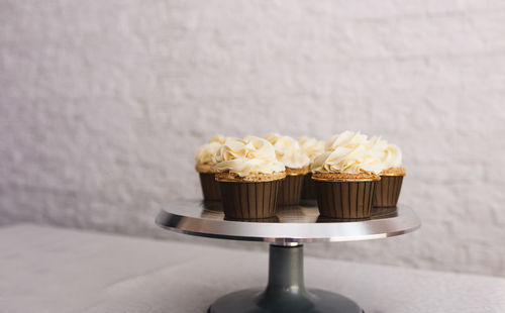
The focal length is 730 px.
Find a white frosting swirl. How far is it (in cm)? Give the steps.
Position in the image: (247, 157)
Edge pixels: (216, 154), (283, 165)
Size in pixels = sqrt((283 - 216)^2 + (165 - 154)^2) = 68 px
Physical size ≈ 7.2 cm
Distance = focal length * physical size / size in pixels = 730 * 7.2 / 68 = 77.3 cm
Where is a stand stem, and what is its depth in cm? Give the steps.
Position in the image: (286, 270)
Edge pixels: (286, 246), (286, 292)
Size in pixels = 292 - 246 = 46 px
Physical size ≈ 5.3 cm
Distance = focal length * physical size / size in pixels = 730 * 5.3 / 46 = 84.1 cm
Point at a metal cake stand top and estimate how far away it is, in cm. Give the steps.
Position in the image: (284, 224)
Edge pixels: (157, 220), (419, 226)
Size in pixels = sqrt((419 - 157)^2 + (226 - 220)^2) = 262 px
Physical size ≈ 26.2 cm
Distance = focal length * physical size / size in pixels = 730 * 26.2 / 262 = 73.0 cm
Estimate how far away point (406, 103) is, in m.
1.142
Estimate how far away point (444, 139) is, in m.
1.120
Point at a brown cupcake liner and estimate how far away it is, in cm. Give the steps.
Position in the image: (249, 199)
Edge pixels: (222, 200), (277, 197)
Size in pixels = sqrt((277 - 222)^2 + (200 - 197)^2) = 55 px
Physical size ≈ 5.7 cm
Distance = focal length * physical size / size in pixels = 730 * 5.7 / 55 = 75.7 cm
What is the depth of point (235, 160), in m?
0.773
